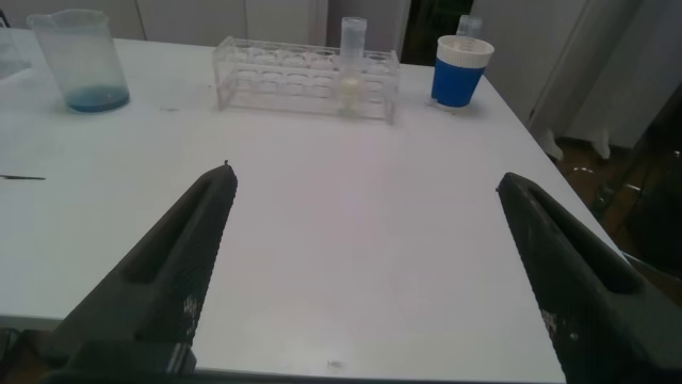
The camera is 22.8 centimeters above the table.
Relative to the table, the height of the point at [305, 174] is 0.0 centimeters.
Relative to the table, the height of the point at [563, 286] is 16.1 centimeters.
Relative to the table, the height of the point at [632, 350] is 17.0 centimeters.
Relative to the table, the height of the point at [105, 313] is 16.4 centimeters.
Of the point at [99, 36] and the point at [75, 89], the point at [75, 89] is lower.
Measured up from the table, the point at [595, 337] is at 16.2 centimeters.
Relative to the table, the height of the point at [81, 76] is 4.7 centimeters.
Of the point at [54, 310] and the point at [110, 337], the point at [54, 310] is lower.
